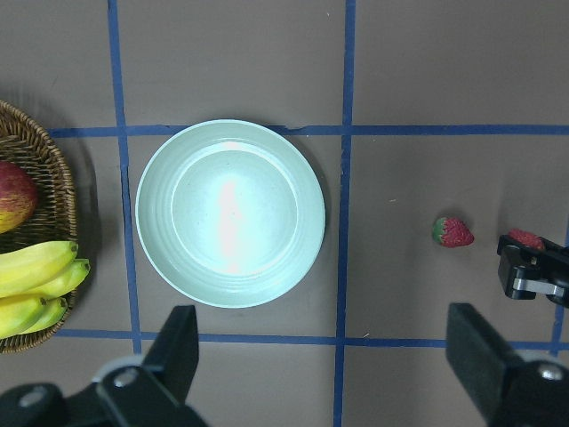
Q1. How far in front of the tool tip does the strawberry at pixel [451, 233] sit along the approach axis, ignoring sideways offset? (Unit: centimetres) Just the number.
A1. 25.6

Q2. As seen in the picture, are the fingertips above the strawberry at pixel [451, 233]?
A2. no

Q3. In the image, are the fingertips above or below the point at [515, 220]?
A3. below

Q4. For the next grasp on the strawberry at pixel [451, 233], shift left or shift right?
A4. right

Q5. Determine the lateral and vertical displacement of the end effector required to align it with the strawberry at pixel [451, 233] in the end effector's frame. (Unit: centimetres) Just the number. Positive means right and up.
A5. 14.2, -3.5

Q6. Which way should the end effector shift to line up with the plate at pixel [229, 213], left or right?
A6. left

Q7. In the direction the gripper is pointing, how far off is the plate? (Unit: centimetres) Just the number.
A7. 28.4

